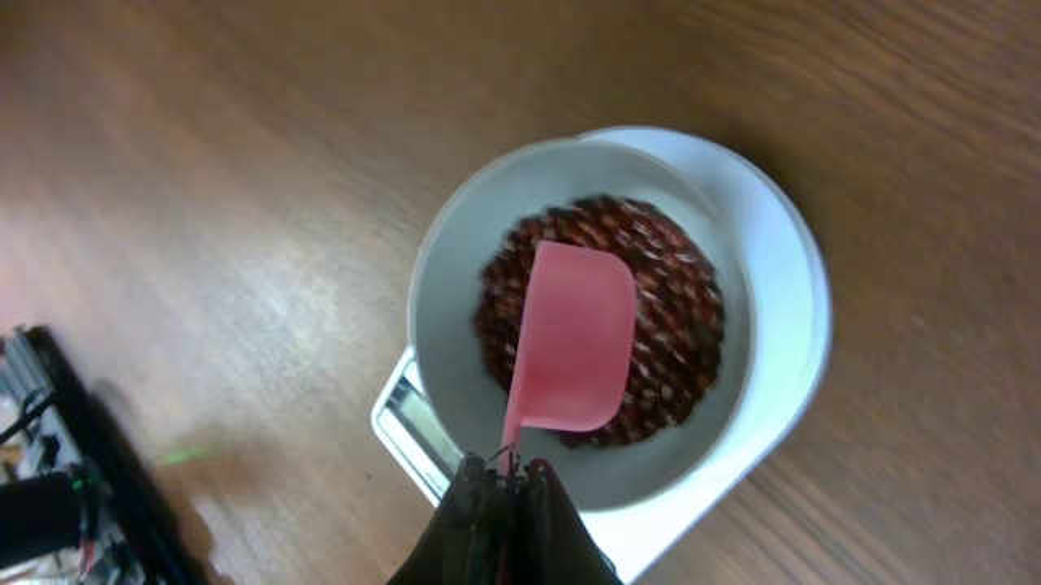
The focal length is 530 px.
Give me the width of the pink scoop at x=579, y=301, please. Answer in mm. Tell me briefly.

The span of the pink scoop at x=579, y=301 from edge to edge is 26 mm.

